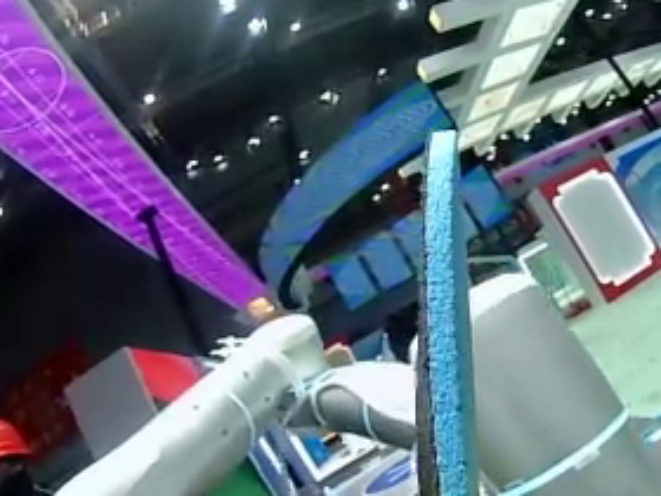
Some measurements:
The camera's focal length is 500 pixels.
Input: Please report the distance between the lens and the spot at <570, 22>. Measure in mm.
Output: 7621 millimetres
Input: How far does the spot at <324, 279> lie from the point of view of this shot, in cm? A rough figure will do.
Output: 808 centimetres
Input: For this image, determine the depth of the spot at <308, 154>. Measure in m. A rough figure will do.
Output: 8.52 metres
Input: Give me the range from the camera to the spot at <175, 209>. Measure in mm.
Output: 8014 millimetres
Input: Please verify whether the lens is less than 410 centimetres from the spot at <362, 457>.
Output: no
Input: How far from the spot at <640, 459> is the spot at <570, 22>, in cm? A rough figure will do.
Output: 938 centimetres
